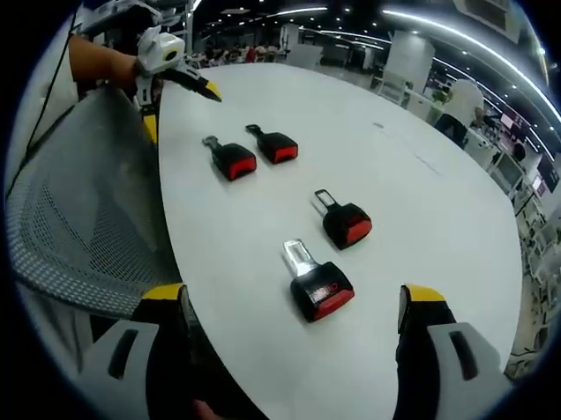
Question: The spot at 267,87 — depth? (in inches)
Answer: About 24.7 in

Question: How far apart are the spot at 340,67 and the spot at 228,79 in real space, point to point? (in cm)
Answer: About 390.7 cm

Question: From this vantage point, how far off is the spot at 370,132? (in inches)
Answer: About 18.7 in

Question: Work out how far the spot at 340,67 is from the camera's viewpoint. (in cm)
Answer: About 315.8 cm

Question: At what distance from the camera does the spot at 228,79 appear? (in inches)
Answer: About 28.7 in

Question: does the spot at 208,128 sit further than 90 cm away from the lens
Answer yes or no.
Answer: No

